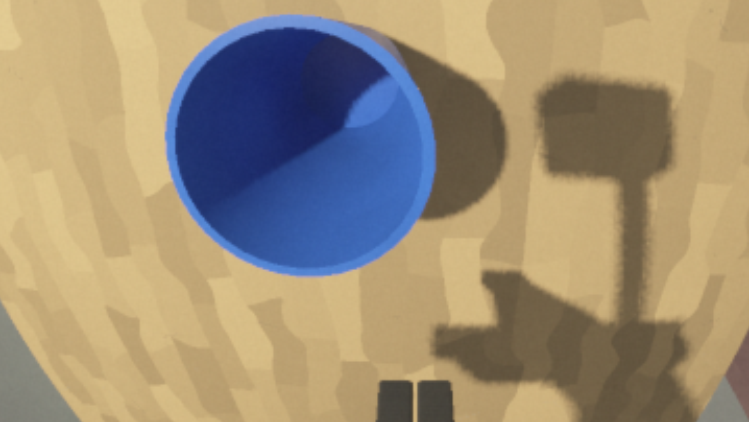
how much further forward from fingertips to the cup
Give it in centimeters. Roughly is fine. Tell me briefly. Roughly 9 cm ahead of the tips.
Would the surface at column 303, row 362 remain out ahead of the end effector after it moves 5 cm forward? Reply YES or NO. YES
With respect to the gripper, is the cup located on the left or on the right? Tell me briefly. Left, I think.
